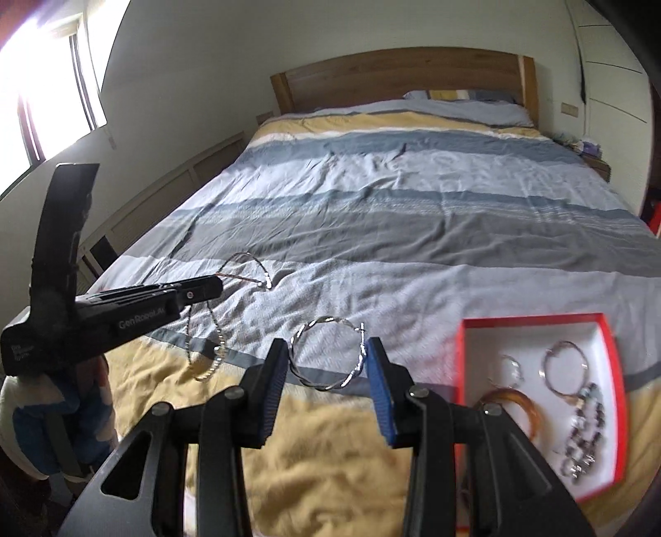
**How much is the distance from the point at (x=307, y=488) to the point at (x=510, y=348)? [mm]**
252 millimetres

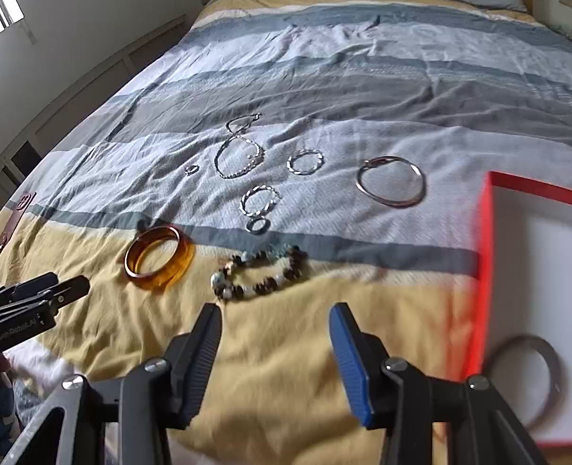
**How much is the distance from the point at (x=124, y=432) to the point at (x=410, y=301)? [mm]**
195 millimetres

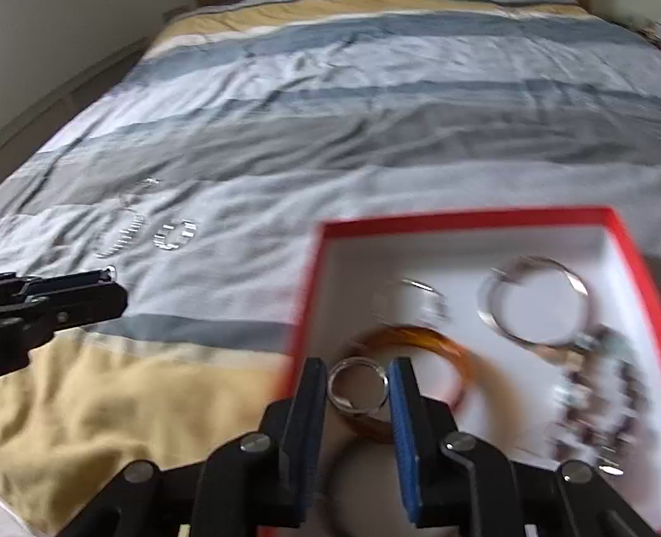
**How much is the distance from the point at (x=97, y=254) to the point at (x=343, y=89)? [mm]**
421 millimetres

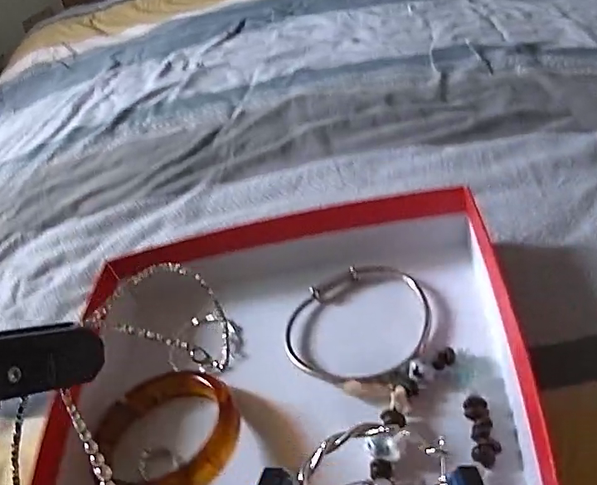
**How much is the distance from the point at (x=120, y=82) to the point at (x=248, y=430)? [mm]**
774 millimetres

